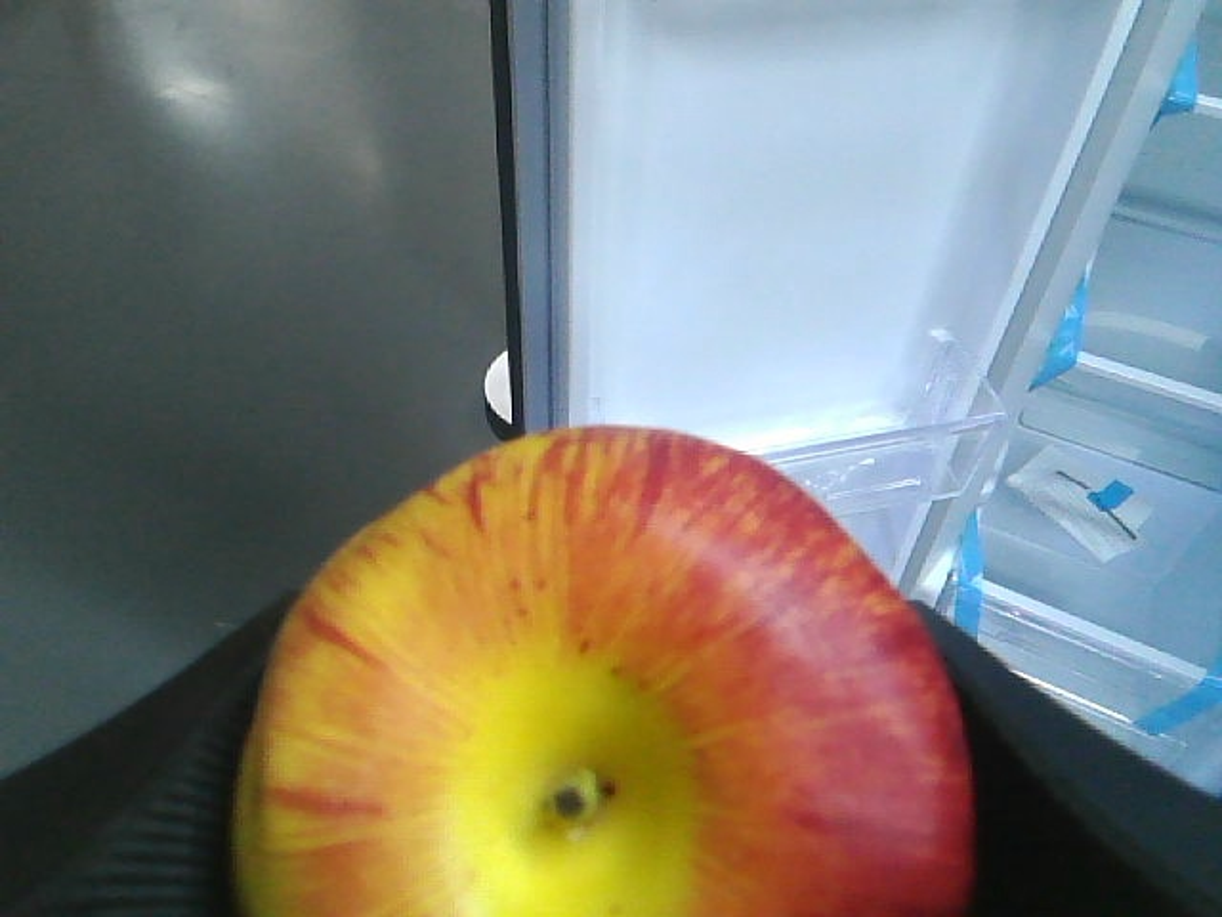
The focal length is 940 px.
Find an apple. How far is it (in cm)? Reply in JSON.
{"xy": [608, 679], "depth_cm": 8.6}
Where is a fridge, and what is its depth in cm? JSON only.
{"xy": [884, 247], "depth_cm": 61.9}
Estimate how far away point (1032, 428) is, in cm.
122.6
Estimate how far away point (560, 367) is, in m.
0.590
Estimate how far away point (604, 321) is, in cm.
56.7
